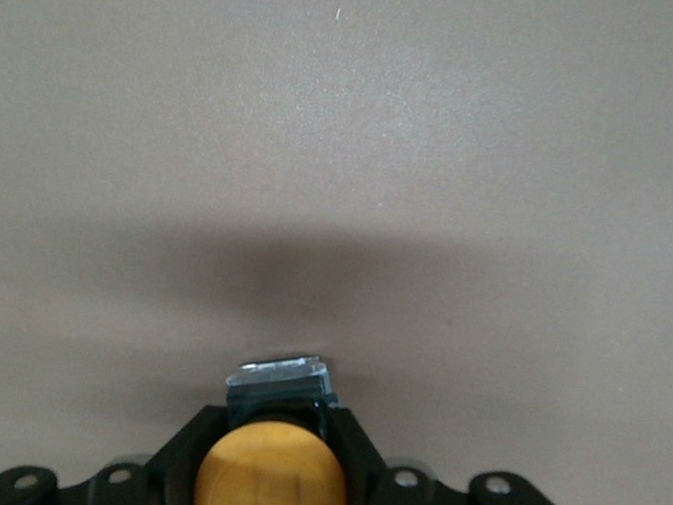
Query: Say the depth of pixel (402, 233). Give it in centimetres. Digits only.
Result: 20.0
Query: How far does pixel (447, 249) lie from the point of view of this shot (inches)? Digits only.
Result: 7.9
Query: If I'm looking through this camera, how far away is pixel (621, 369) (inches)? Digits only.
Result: 8.2
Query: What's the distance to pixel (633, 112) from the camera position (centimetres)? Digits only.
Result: 19.4
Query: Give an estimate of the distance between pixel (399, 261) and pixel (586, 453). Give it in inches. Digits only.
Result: 4.3
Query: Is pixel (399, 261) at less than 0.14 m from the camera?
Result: No
